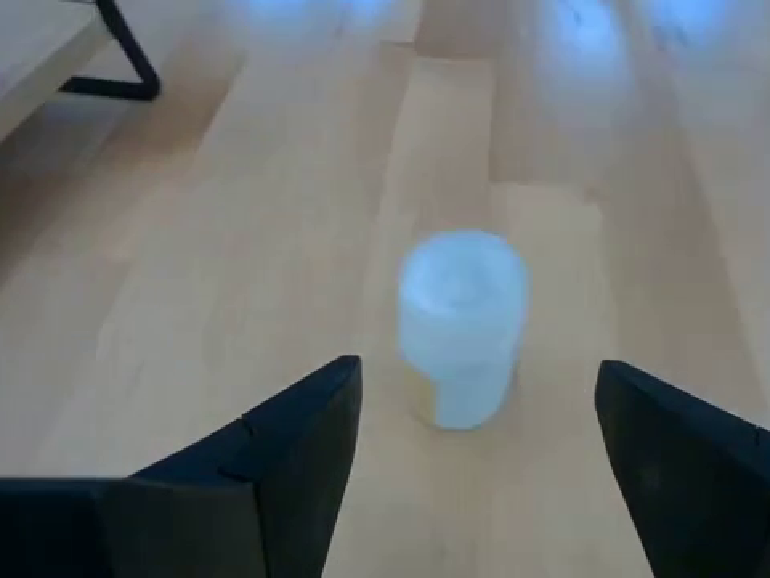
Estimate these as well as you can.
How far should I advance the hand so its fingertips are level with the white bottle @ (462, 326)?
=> 1.5 centimeters
